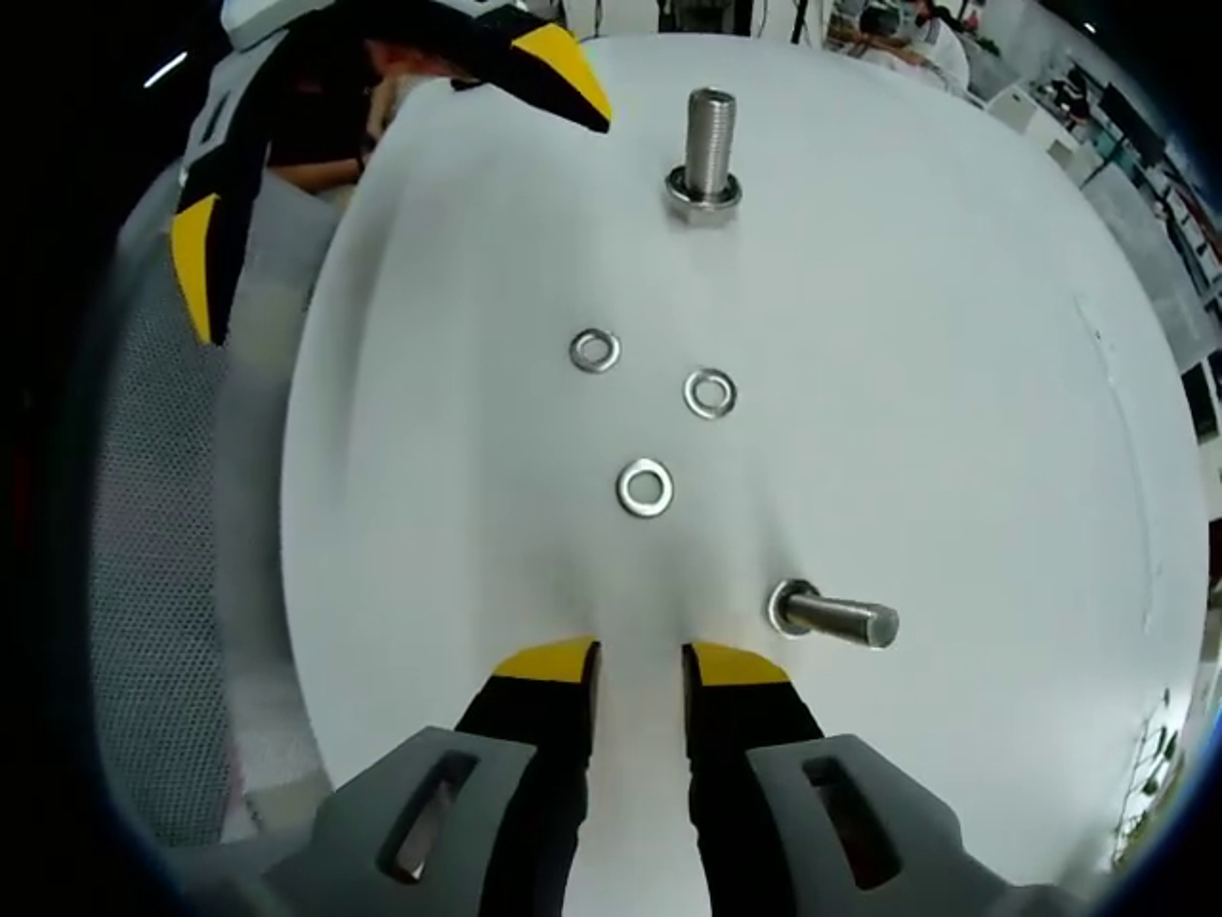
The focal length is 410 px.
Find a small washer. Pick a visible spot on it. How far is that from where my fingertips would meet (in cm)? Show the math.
Where the fingertips would meet: at (637, 652), depth ≈ 12.5 cm
Small washer: at (642, 467), depth ≈ 13.8 cm
Forward = object depth - fingertip depth = 13.8 - 12.5 = 1.3 cm
Right of the fingertips ≈ 0.2 cm
Down from the fingertips ≈ -6.2 cm
Total distance = √(forward² + right² + down²) = √(1.3² + 0.2² + (-6.2)²) = 6.3 cm
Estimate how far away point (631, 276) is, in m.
0.159
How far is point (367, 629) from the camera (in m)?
0.129
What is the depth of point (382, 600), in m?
0.131
